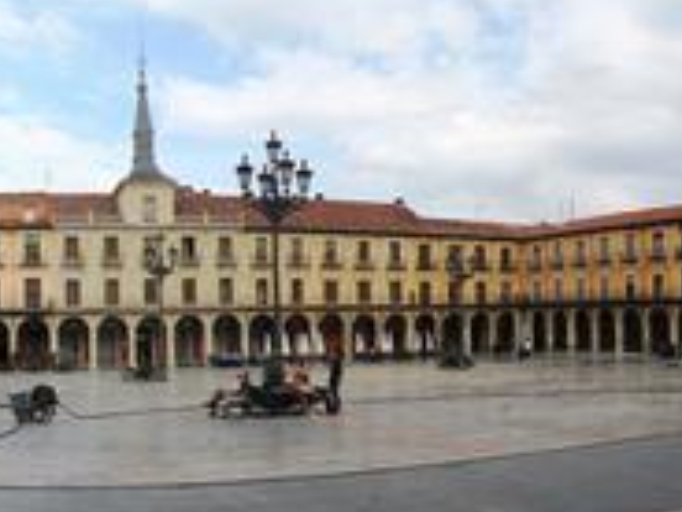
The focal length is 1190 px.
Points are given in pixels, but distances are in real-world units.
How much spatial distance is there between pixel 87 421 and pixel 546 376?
21.8 m

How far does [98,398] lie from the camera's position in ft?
88.3

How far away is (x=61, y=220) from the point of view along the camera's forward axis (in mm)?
65474

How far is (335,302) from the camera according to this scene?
73.0 m

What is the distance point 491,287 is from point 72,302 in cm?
2826

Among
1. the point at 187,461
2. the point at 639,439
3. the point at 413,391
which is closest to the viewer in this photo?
the point at 187,461

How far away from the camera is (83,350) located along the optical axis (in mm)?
68346

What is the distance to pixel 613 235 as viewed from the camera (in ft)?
244

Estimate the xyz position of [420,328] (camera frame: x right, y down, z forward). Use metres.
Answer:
(4.56, 4.55, 78.52)

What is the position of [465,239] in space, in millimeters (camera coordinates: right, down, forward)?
(7321, -1049, 79959)

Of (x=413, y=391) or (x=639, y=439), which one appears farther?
(x=413, y=391)

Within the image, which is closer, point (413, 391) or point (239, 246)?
point (413, 391)

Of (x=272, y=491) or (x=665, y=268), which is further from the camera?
(x=665, y=268)

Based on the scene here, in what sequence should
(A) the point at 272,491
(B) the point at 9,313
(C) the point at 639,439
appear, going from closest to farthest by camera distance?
1. (A) the point at 272,491
2. (C) the point at 639,439
3. (B) the point at 9,313

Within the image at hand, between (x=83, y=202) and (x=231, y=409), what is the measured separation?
50632 mm

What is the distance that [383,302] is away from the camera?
247ft

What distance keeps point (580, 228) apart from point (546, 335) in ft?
22.1

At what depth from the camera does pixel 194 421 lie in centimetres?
1945

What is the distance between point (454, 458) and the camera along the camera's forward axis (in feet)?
45.7

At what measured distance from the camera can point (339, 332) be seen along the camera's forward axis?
73969 mm

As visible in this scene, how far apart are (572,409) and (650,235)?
50342mm

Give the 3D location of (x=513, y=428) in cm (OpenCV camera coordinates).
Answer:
(234, 249, 1835)

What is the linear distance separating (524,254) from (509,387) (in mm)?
51034
